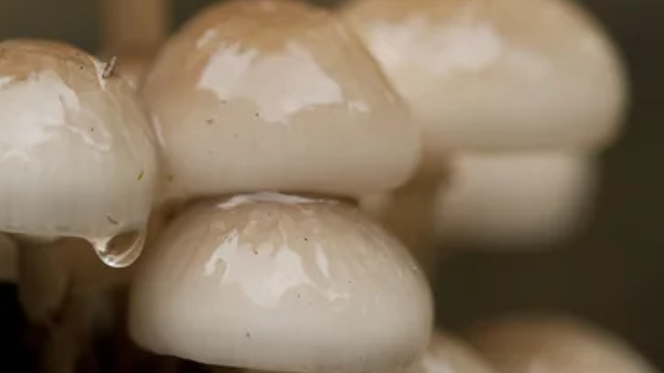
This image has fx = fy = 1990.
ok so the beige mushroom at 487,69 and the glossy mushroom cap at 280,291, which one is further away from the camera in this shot the beige mushroom
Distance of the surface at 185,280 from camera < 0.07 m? no
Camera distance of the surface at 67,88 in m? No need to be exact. approximately 0.15 m
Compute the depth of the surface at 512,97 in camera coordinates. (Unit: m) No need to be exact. approximately 0.17 m
